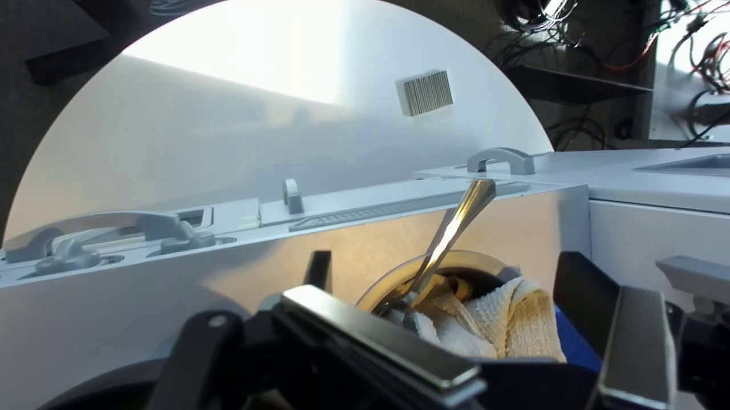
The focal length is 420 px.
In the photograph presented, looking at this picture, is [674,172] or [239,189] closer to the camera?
[674,172]

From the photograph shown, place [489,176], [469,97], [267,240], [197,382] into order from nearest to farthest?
[197,382] < [267,240] < [489,176] < [469,97]

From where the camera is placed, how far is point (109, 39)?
1226 mm

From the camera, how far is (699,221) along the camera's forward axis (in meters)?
0.237

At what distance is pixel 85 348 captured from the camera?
0.776ft

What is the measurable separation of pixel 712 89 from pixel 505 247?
6.408 feet

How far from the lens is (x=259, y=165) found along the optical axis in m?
0.685

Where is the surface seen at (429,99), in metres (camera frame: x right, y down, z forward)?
(0.112, -0.191, 0.741)

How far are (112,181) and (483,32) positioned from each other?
53.89 inches

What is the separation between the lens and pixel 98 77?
2.055ft

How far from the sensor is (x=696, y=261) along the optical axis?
0.236m

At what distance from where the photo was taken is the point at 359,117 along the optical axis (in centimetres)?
71.6

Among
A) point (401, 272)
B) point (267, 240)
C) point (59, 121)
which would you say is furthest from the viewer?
point (59, 121)

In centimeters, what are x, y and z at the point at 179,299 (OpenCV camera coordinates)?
(-11.1, 5.5, 24.8)

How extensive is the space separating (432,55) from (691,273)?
1.949 feet

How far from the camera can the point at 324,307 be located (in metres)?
0.106

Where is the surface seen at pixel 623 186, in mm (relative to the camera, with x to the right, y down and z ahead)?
(181, -15, 296)

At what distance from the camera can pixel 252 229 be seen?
0.332 m

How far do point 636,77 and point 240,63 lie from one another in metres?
1.650

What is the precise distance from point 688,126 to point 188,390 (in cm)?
212.1

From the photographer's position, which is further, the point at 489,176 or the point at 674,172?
the point at 489,176

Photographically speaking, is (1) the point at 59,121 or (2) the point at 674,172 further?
(1) the point at 59,121

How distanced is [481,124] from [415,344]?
28.93 inches
